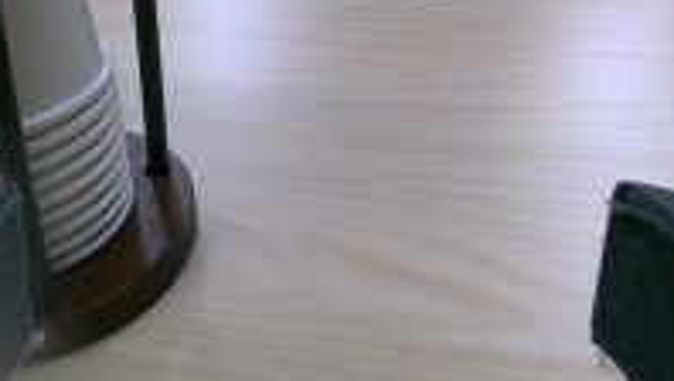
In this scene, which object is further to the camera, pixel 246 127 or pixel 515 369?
pixel 246 127

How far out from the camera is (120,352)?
179 mm

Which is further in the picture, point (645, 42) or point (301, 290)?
point (645, 42)

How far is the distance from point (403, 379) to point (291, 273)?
4.7cm

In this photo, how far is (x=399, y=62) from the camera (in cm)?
32.6

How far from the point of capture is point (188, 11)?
383mm

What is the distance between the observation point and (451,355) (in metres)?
0.182

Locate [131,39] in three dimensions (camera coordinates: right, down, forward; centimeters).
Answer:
(-10.1, -7.4, 35.0)

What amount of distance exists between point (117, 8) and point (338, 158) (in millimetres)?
196

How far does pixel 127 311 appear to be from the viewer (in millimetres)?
185

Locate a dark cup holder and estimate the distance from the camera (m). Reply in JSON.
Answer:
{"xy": [107, 280], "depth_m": 0.184}

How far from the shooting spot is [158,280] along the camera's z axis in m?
0.193

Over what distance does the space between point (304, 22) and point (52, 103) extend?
218mm

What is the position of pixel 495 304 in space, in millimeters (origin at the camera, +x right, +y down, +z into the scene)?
(40, 29, 198)

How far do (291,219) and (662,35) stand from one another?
0.710 ft

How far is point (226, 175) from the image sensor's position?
249mm

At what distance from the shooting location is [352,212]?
0.758ft
